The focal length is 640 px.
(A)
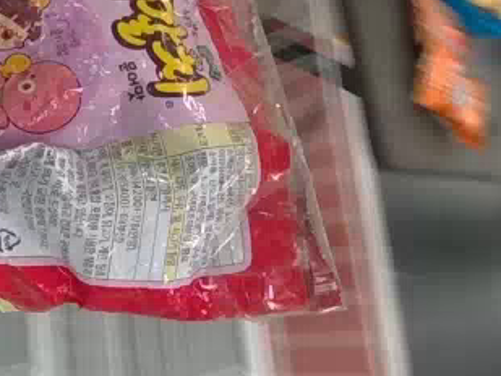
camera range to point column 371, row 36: 1.19m
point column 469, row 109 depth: 1.37m
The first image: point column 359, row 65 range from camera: 1.15m
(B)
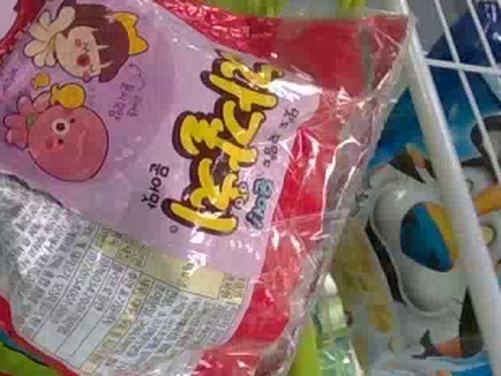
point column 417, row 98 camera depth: 0.34m
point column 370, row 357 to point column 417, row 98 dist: 0.28m
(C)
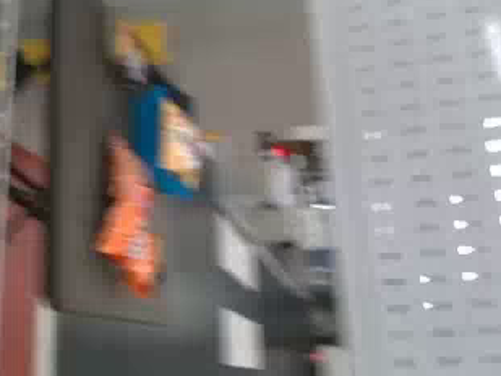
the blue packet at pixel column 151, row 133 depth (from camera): 1.64m
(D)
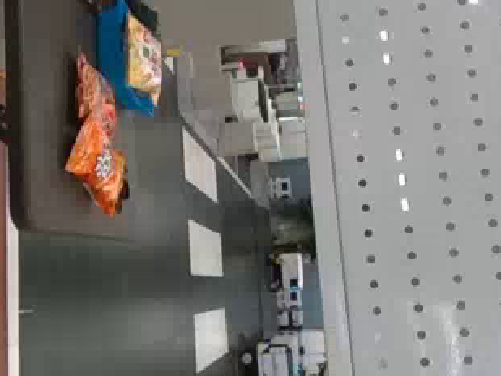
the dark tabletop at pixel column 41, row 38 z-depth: 1.25m
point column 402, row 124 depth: 0.42m
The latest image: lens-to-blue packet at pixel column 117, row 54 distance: 1.58m
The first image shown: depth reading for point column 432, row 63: 1.30m
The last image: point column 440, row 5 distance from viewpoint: 0.43m
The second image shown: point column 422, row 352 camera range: 0.50m
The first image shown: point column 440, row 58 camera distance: 1.33m
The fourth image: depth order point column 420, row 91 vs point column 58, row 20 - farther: Point column 58, row 20
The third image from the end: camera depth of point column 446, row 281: 0.48m
